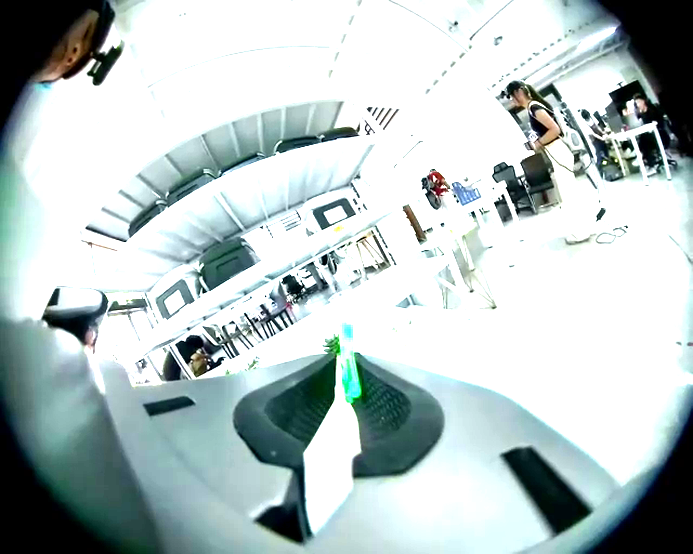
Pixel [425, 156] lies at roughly 3.82 m from the camera.
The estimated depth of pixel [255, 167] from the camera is 0.59 m.
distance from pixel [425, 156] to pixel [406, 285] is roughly 4.90 m
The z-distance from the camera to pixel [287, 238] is 5.30 m.
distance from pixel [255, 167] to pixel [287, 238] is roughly 5.04 m
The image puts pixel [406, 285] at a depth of 0.82 m.
